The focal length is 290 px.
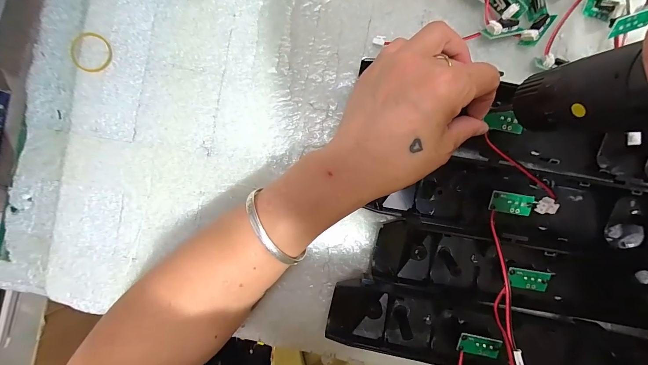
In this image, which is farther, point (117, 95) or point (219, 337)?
point (117, 95)

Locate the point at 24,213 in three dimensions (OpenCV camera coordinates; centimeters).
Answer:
(-24.8, 2.6, 24.0)

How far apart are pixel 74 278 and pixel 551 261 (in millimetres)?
388

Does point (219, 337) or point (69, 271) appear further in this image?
point (69, 271)

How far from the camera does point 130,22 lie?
0.771ft

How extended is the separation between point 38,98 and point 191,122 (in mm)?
121

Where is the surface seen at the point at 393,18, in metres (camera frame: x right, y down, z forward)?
(0.056, -0.134, 0.235)

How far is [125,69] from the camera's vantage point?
0.236 meters

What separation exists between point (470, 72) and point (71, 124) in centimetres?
29.7

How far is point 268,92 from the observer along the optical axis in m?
0.236

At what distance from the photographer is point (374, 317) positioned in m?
0.230

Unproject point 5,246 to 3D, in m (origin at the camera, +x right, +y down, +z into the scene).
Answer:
(-0.264, 0.053, 0.239)

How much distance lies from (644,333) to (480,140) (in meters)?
0.208

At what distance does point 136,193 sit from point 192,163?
5.3 centimetres

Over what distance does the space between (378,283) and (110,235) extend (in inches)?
8.72

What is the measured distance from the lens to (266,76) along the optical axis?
237mm

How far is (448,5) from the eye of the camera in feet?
0.765

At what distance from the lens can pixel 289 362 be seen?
348mm

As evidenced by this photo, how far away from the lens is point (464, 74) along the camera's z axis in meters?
0.151

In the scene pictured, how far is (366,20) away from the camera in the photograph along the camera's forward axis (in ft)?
0.771
